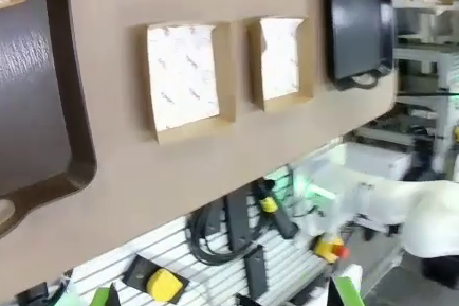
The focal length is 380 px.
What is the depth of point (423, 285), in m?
3.847
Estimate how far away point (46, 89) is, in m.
0.365
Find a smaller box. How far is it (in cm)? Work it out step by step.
Location: (281, 43)
Edge pixels: (279, 16), (285, 107)
Span in pixels = sqrt((285 - 279)^2 + (107 - 16)^2) = 91 px
Physical span ≈ 14.8 cm
Depth = focal length * physical span / span in pixels = 380 * 14.8 / 91 = 61.8 cm
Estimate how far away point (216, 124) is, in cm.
52.9
